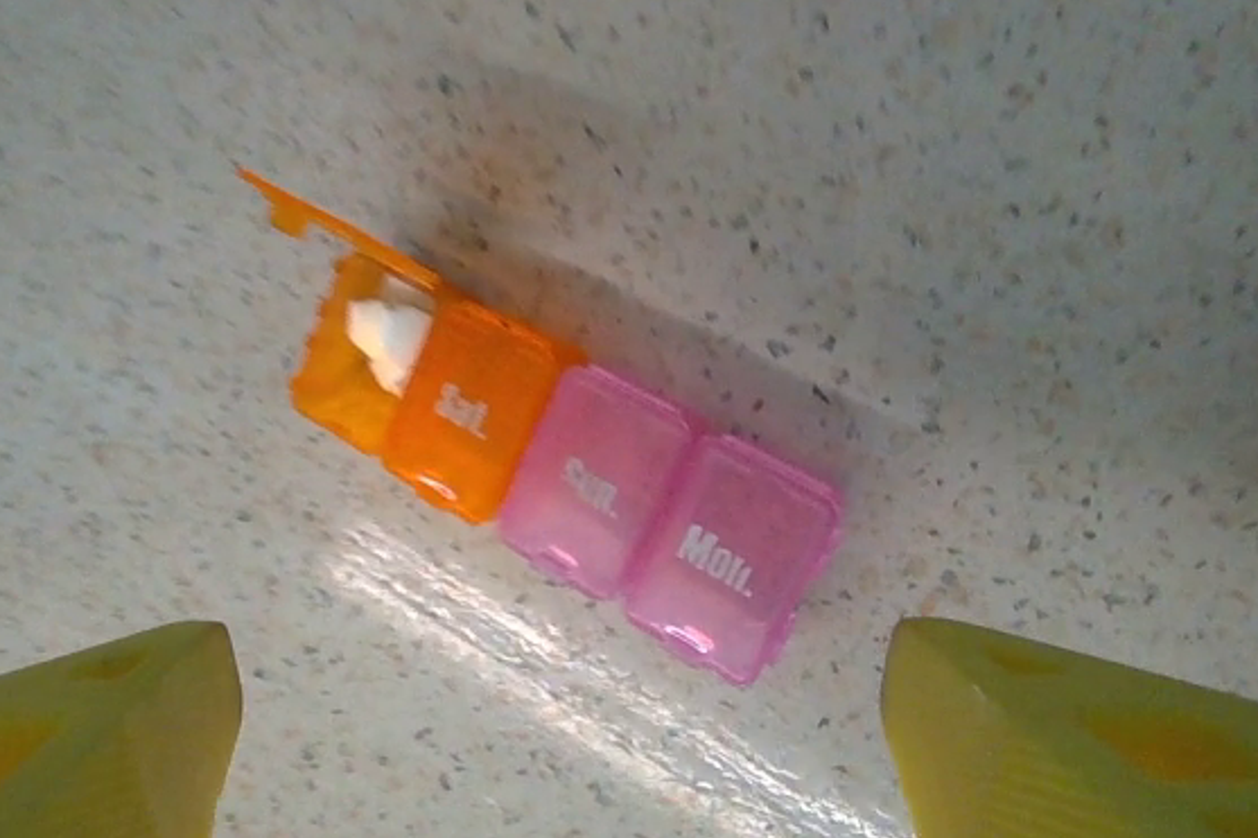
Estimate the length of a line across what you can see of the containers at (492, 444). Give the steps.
Physical span: about 4.0 cm
Opposite edges: (456, 511), (551, 337)
Span in the image = sqrt((551 - 456)^2 + (511 - 337)^2) = 198 px
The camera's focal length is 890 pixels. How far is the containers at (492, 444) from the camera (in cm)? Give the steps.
Depth = focal length * physical span / span in the image = 890 * 4.0 / 198 = 18.0 cm
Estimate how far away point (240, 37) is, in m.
0.23
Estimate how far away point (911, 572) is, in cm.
16.5
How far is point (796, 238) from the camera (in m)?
0.17
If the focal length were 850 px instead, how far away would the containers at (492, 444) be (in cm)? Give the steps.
Depth = focal length * physical span / span in the image = 850 * 4.0 / 198 = 17.2 cm
